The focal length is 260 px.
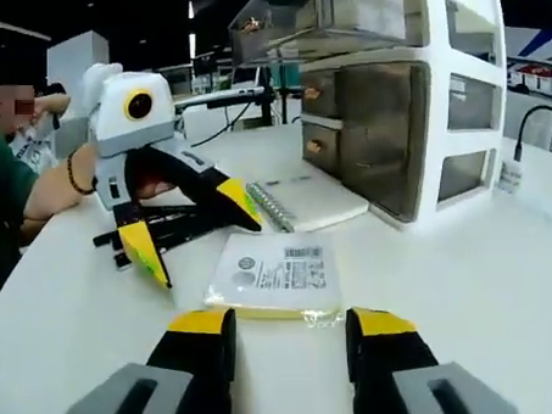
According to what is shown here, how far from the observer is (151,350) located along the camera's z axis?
0.112 metres

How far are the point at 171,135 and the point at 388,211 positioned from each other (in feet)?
0.685

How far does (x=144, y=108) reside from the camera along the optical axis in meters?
0.179

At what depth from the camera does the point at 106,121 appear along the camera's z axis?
0.162 m

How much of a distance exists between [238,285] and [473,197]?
9.79 inches

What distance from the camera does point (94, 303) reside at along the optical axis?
14.1 centimetres

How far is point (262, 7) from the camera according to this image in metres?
0.154

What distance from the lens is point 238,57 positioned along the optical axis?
24.6 cm

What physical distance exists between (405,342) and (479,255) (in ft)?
0.446

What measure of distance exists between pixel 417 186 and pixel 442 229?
5.2cm

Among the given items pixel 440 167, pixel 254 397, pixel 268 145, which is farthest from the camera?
pixel 268 145

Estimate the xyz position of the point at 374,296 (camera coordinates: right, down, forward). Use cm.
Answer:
(5.8, 5.4, 13.8)

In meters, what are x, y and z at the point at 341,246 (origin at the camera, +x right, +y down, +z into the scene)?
(0.050, 0.030, 0.189)

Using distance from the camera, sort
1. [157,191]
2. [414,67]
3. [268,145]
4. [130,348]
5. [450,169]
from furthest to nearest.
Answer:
[268,145] > [157,191] > [450,169] > [414,67] > [130,348]

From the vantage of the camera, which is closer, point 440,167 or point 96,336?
point 96,336

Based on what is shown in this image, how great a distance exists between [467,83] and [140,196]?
338mm

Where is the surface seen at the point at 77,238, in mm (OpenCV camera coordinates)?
(-228, 37, 229)

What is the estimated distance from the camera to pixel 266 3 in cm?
14.7

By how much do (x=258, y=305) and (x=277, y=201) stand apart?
13.0 cm

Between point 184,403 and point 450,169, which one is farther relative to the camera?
point 450,169

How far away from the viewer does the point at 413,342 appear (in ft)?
0.233

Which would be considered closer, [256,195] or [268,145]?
[256,195]

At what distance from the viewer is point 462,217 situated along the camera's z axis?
201 mm
